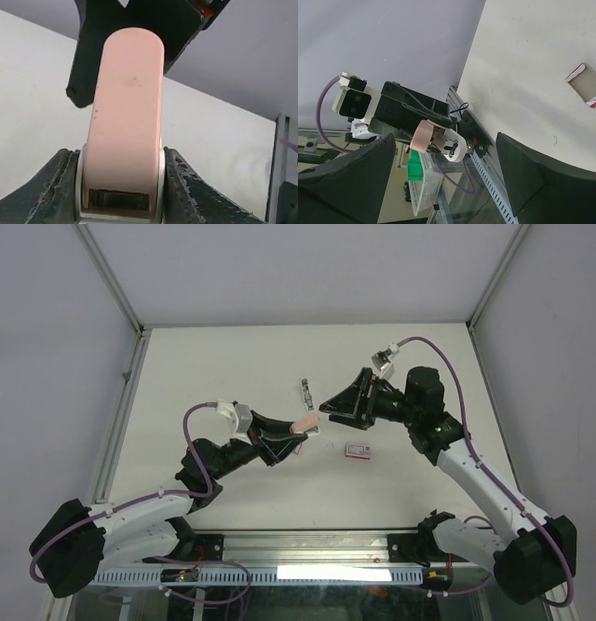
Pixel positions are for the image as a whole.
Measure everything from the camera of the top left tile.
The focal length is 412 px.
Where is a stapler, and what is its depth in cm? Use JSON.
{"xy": [125, 106], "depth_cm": 13.1}
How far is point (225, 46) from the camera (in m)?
0.745
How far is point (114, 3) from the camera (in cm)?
26.7
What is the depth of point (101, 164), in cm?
12.0
